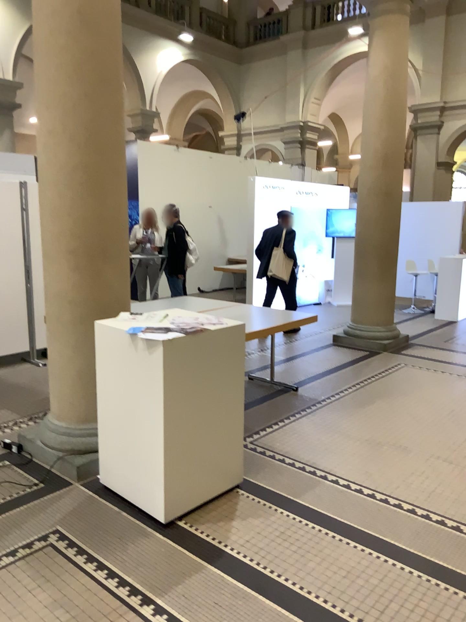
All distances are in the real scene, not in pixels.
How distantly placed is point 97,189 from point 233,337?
3.98 feet

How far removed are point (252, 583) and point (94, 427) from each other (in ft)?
4.99

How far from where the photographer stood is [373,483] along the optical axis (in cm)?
312

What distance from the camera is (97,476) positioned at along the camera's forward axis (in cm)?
312

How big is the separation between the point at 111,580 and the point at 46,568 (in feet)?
1.08

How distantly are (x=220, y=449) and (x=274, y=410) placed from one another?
4.64 feet

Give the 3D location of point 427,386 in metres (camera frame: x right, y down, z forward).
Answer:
(1.81, 0.72, 4.83)

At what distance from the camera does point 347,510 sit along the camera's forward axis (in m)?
2.83

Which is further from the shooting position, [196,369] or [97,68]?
[97,68]

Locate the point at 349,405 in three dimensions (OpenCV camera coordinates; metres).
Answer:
(0.98, 0.82, 4.39)

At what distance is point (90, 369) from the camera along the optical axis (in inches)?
129

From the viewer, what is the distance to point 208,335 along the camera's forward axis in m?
2.72

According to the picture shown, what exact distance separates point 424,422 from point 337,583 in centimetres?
206

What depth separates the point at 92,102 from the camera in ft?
9.83

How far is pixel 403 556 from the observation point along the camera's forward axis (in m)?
2.45

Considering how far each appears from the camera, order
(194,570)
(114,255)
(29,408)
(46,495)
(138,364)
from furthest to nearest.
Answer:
1. (29,408)
2. (114,255)
3. (46,495)
4. (138,364)
5. (194,570)

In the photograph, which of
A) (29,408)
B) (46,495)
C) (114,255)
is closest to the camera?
(46,495)

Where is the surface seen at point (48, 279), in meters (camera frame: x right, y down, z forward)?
(-1.15, -0.18, 3.22)

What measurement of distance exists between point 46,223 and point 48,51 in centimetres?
97

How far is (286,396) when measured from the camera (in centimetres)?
462

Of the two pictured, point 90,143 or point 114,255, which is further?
point 114,255

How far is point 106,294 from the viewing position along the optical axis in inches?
128

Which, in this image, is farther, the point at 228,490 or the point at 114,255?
the point at 114,255
